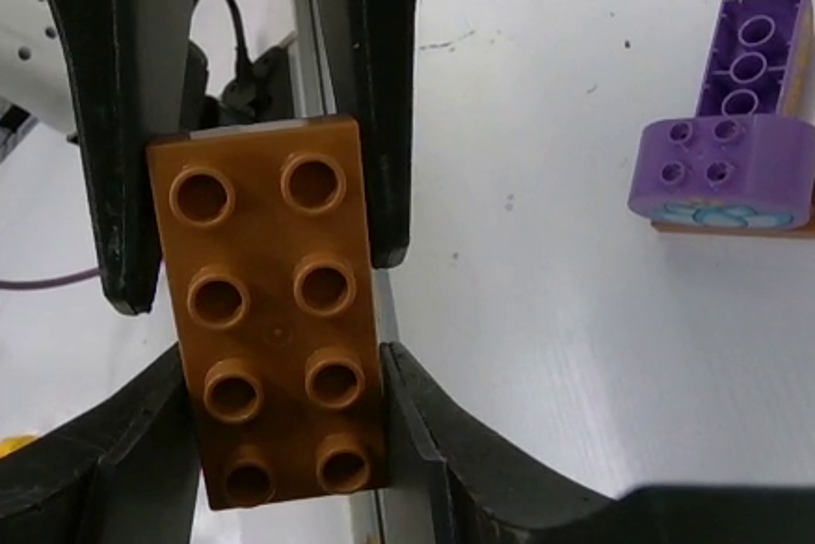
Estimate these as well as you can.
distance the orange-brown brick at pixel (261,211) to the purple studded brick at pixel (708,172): 211 mm
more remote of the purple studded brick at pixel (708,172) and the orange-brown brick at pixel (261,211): The purple studded brick
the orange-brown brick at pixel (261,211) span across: 31 mm
